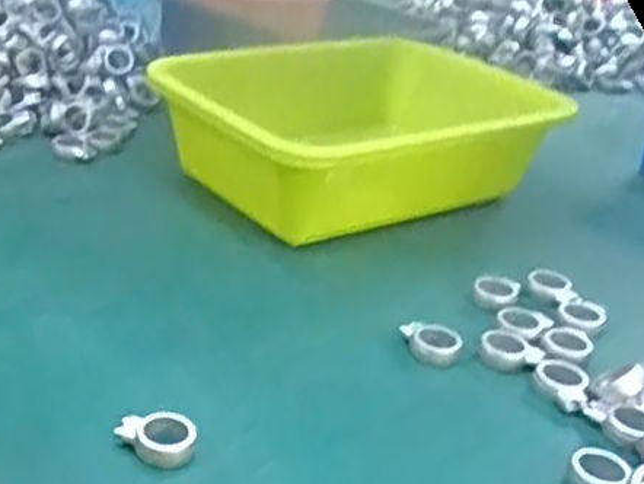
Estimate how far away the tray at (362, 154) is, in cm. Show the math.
Edge pixels: (174, 146), (579, 108)
Physical size ≈ 29.0 cm
Apparent size = √((579 - 174)² + (146 - 108)²) = 407 px
Focal length ≈ 910 px
Depth = focal length · physical size / apparent size = 910 · 29.0 / 407 = 64.8 cm
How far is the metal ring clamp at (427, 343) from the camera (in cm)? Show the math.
Edge pixels: (399, 331), (463, 345)
Physical size ≈ 3.4 cm
Apparent size = √((463 - 399)² + (345 - 331)²) = 66 px
Depth = focal length · physical size / apparent size = 910 · 3.4 / 66 = 46.9 cm
